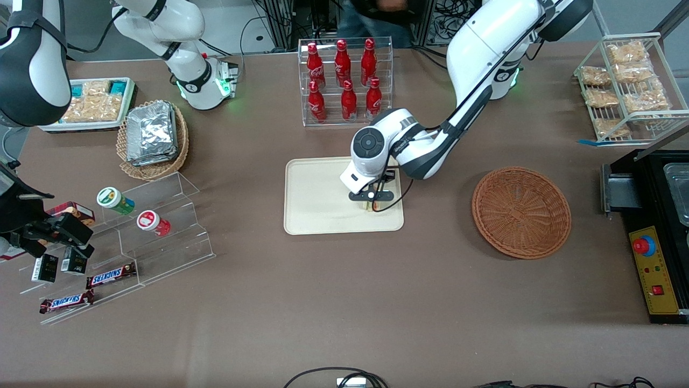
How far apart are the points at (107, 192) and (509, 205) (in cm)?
113.4
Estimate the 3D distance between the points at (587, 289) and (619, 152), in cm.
47.9
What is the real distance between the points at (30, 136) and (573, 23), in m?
1.698
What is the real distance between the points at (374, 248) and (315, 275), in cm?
19.4
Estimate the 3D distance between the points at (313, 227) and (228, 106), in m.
0.573
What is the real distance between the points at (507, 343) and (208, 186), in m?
1.021
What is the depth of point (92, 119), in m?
1.239
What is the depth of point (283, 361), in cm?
96.8
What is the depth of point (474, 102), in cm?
69.5
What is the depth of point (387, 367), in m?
0.954
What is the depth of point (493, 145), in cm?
119.2
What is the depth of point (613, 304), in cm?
98.7
